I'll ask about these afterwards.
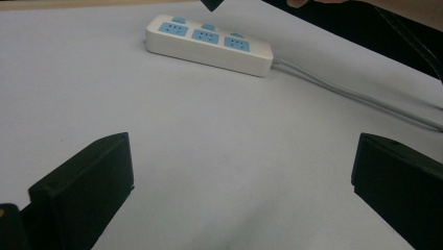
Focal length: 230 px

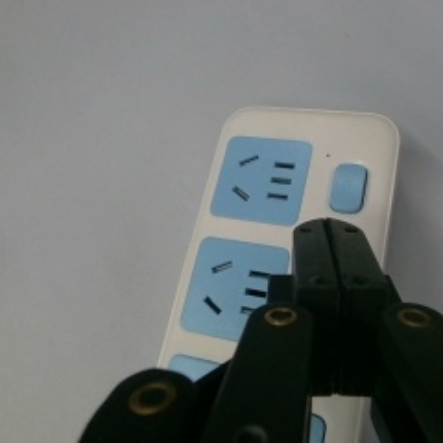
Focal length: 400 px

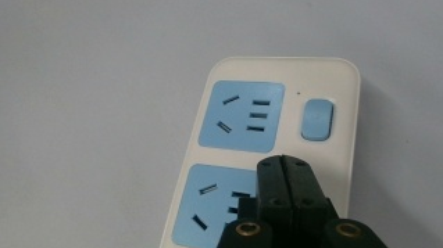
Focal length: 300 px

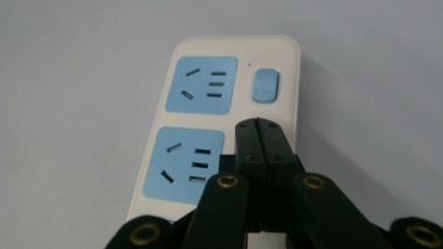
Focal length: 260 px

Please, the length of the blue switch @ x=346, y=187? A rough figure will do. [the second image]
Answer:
about 2 cm
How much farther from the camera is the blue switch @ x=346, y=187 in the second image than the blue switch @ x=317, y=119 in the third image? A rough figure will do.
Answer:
2 cm
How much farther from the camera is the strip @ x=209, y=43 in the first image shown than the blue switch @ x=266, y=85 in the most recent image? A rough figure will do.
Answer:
16 cm
